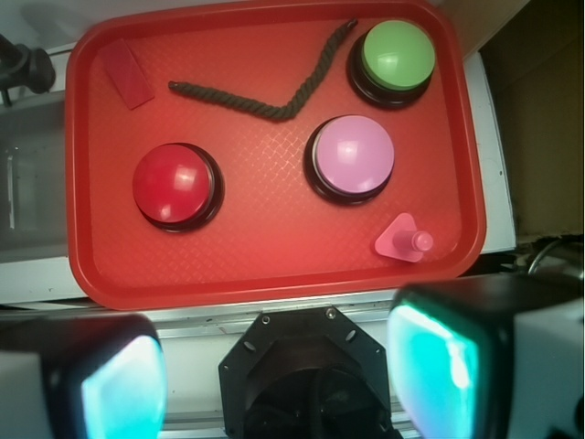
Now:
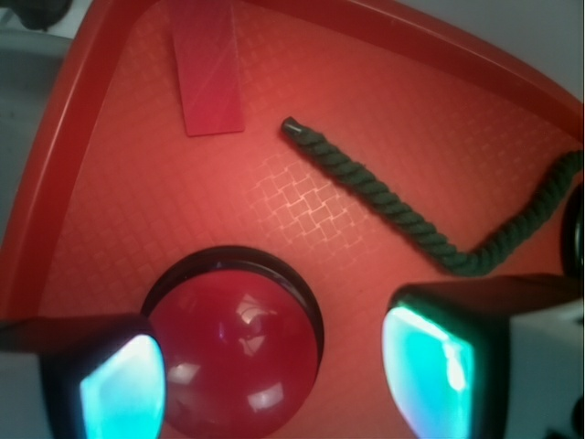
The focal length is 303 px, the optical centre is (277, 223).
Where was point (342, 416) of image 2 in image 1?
[250, 211]
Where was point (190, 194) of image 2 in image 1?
[140, 134]
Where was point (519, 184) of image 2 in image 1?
[307, 61]
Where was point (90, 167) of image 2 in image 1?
[94, 141]
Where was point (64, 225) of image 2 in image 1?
[91, 171]
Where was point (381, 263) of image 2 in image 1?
[241, 130]
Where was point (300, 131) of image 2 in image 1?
[176, 85]
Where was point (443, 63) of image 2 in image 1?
[240, 20]
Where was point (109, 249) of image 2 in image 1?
[114, 172]
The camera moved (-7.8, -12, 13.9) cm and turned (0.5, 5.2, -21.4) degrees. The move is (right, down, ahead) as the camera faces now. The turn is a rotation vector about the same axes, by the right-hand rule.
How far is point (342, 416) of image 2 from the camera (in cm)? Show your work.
Match in image 1: (250, 211)
Lens distortion: too large to triangulate
Estimated depth ~ 14.7 cm
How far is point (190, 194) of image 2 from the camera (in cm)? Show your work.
Match in image 1: (140, 134)
Lens distortion: small
Without the rotation = (140, 134) rotated by (-0.5, -5.2, 21.4) degrees = (151, 83)
Parallax in y = 83 - 194 = -111 px
Pixels from centre = 83 - 223 = -140 px
Depth = (focal length * move down - pixels from centre * move ahead) / parallax = (303 * (-12) - (-140) * 13.9) / (-111) = (-3636 - (-1946)) / (-111) = -1690 / (-111) = 15.2 cm
